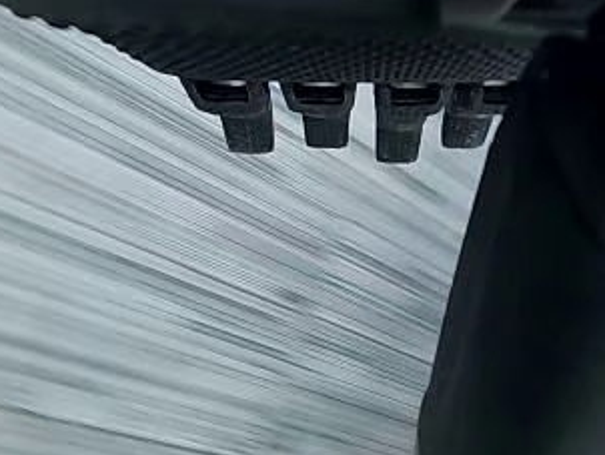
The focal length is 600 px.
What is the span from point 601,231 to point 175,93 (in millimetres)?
637

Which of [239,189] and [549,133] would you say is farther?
[239,189]

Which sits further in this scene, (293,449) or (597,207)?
(293,449)

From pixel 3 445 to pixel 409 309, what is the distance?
49.0cm

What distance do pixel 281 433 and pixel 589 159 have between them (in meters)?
0.70

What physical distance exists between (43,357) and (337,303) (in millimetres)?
330

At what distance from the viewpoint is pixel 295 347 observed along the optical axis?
71.2cm

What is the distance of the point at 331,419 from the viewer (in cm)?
73.5

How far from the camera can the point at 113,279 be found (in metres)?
0.61

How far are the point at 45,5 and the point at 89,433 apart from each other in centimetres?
59.7

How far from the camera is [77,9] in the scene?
0.06 metres

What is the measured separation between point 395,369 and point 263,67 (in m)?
0.75

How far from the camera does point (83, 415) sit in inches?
23.12

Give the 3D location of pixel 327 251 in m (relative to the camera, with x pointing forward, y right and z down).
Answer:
(0.742, 0.032, 0.030)

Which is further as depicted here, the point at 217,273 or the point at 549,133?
the point at 217,273

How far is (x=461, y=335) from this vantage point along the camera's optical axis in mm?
60

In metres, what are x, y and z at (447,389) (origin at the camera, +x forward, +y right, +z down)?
(0.061, 0.015, 0.017)

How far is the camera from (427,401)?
0.220 ft

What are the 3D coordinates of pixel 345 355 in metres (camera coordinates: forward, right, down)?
(0.751, 0.055, 0.162)

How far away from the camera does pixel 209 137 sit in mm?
665

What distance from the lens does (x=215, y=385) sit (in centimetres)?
65.6
